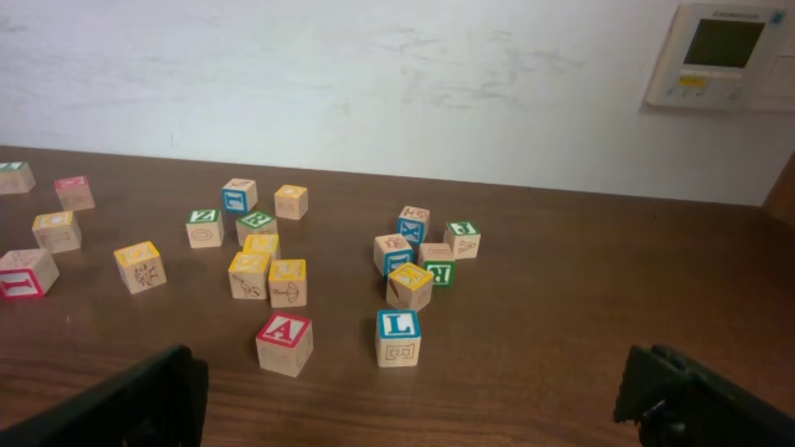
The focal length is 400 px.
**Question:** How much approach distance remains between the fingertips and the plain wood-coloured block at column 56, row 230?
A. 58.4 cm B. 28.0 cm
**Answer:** B

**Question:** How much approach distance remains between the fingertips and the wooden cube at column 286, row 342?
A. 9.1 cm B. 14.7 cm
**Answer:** B

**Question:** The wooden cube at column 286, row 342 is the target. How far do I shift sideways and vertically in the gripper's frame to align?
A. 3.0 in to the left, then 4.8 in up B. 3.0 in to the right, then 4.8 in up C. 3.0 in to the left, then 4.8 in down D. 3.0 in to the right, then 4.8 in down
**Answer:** C

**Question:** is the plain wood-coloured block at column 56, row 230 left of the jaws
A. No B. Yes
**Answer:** B

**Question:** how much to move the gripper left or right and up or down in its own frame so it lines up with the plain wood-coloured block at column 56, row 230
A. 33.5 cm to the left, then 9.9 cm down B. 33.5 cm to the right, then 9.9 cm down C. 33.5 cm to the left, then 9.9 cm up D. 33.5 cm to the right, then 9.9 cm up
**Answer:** A

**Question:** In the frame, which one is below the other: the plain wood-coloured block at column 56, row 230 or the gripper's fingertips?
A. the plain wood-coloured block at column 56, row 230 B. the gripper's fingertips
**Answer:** B

